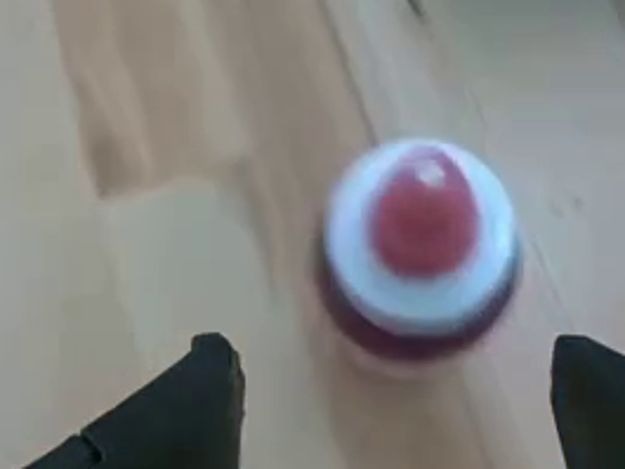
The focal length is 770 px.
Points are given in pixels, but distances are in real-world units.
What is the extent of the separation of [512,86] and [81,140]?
0.124 metres

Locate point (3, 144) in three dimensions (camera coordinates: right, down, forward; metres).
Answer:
(-0.090, -0.026, 0.222)

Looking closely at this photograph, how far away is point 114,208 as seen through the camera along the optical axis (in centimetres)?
21.4

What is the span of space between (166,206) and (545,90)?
11.1 cm

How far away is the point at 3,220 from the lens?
0.216 m

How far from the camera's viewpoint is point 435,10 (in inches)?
8.69

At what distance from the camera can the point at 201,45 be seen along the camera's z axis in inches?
8.83

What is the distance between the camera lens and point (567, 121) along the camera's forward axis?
0.686 ft

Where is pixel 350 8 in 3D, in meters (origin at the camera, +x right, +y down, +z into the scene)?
(0.011, -0.066, 0.223)

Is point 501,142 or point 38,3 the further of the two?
point 38,3

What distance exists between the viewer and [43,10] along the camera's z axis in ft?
0.761

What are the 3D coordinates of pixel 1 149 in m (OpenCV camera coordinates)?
(-0.090, -0.025, 0.222)

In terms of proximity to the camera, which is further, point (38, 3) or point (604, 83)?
point (38, 3)

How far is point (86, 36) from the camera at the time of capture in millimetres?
228

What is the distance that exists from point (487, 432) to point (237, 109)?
0.365 feet

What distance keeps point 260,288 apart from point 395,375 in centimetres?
4.2

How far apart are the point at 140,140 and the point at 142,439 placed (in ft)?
0.511

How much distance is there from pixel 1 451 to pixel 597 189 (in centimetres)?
17.3

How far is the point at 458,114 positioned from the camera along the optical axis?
21.2 centimetres

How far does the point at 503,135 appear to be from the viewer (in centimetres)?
21.0
